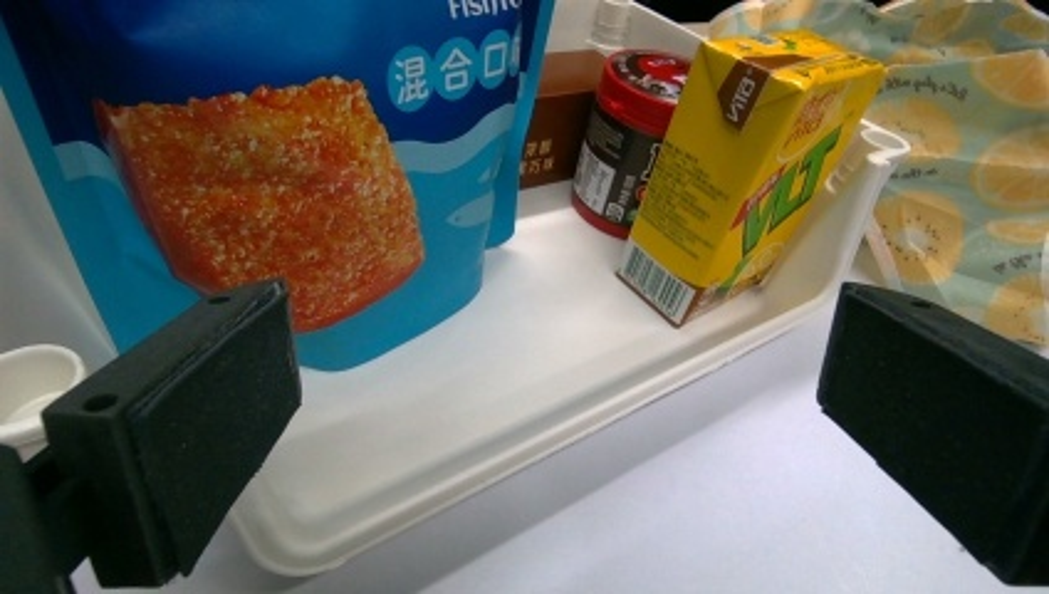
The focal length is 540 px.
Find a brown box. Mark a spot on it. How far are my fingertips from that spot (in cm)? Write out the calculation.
Where the fingertips would meet: pixel (572, 306), depth ~ 11.2 cm
Brown box: pixel (570, 80), depth ~ 27.7 cm
Forward = object depth - fingertip depth = 27.7 - 11.2 = 16.5 cm
Right of the fingertips ~ 1.4 cm
Down from the fingertips ~ -11.4 cm
Straight-line distance = sqrt(forward**2 + right**2 + down**2) = sqrt(16.5**2 + 1.4**2 + (-11.4)**2) = 20.1 cm
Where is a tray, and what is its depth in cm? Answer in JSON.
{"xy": [416, 426], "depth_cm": 18.2}
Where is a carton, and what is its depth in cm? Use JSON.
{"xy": [778, 92], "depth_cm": 16.8}
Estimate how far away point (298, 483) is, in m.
0.162
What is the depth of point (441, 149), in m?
0.161
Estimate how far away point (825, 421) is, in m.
0.210
